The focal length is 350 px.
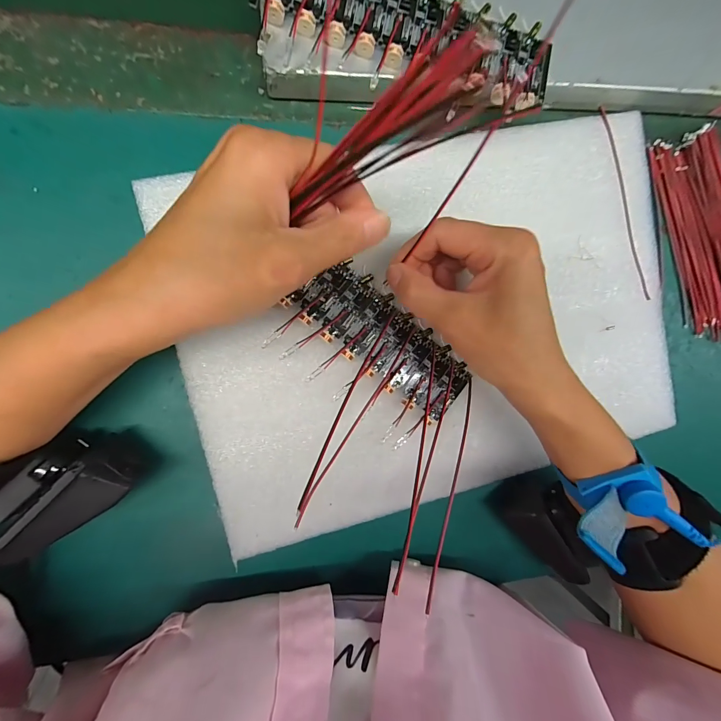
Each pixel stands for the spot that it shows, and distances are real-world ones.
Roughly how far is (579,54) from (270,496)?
0.552 meters

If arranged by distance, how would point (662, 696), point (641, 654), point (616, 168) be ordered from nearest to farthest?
point (662, 696) → point (641, 654) → point (616, 168)

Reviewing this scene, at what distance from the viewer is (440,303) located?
162 millimetres

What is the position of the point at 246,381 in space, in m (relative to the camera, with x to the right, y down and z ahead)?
(-0.065, 0.012, 0.198)

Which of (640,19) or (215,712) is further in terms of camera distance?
(640,19)

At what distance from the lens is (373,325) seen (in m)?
0.204

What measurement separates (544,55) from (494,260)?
0.493ft

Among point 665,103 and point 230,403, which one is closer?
point 230,403

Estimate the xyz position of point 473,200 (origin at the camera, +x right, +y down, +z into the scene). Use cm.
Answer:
(7.0, -9.9, 21.4)

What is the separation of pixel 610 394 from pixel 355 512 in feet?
0.632

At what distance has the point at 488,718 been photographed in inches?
5.96

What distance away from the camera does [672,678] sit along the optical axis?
0.542ft

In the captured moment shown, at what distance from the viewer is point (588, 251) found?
228 millimetres

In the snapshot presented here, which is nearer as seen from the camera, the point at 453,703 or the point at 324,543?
the point at 453,703

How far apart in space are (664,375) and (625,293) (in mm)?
68

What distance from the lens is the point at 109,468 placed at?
0.534 feet

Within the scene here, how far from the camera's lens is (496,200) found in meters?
0.216

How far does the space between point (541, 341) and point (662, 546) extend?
0.397 ft

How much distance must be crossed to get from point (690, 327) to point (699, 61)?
0.891 ft

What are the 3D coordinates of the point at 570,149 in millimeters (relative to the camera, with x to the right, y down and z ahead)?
(134, -135, 221)

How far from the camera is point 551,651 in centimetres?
16.6

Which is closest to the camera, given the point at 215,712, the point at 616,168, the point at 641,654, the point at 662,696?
the point at 215,712

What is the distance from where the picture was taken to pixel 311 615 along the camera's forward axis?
0.602ft
